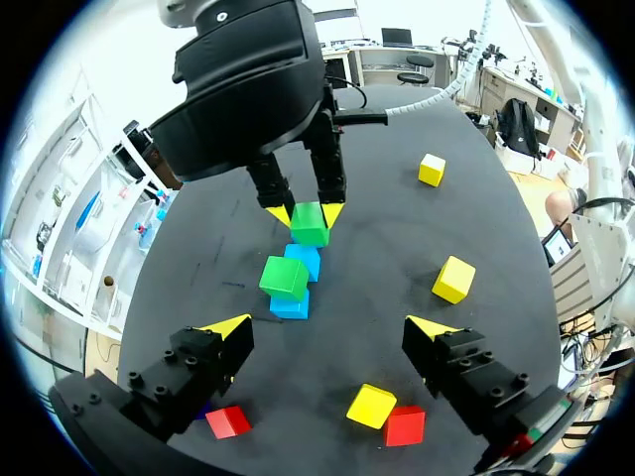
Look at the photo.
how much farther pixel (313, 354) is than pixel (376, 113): 7cm
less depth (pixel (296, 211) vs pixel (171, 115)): pixel (171, 115)
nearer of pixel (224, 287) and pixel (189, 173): pixel (189, 173)
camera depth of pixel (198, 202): 35cm
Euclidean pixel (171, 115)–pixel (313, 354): 21cm
